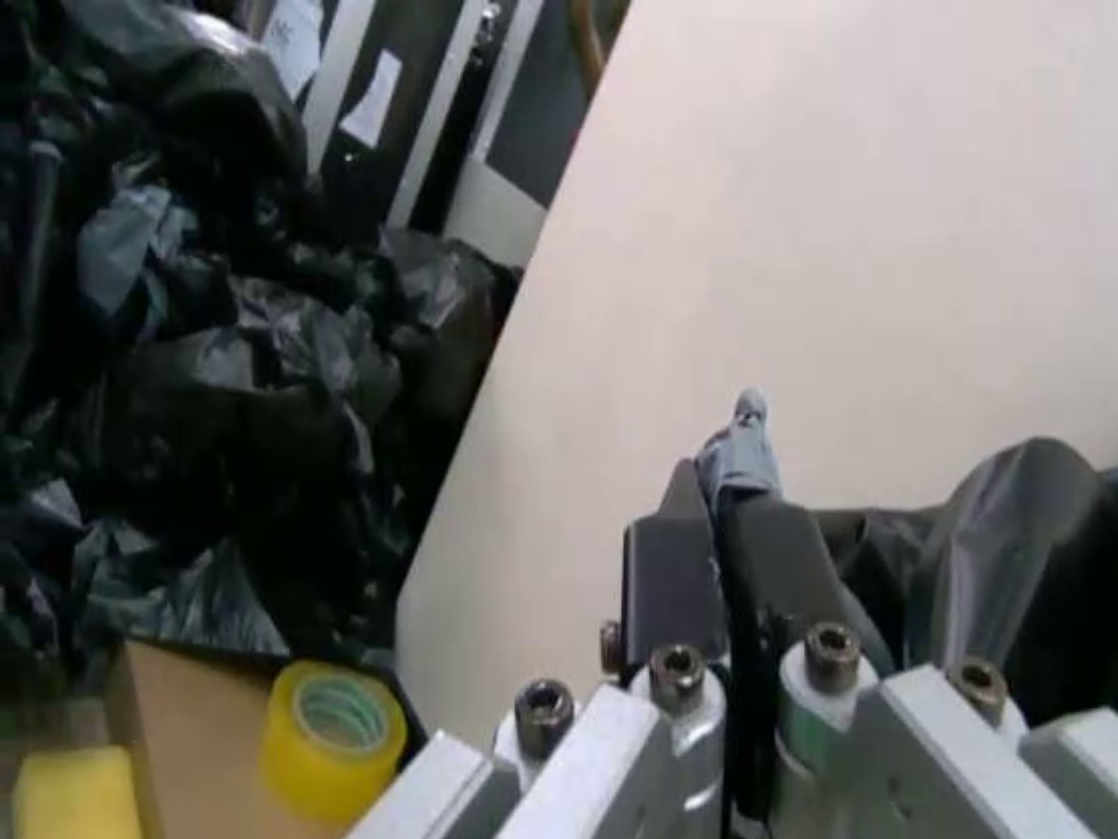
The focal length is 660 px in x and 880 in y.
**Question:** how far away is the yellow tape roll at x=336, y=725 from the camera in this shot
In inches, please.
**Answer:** around 23.7in

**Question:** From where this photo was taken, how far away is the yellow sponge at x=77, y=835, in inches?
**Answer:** around 18.2in

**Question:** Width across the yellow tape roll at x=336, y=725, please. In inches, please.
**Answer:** around 4.3in

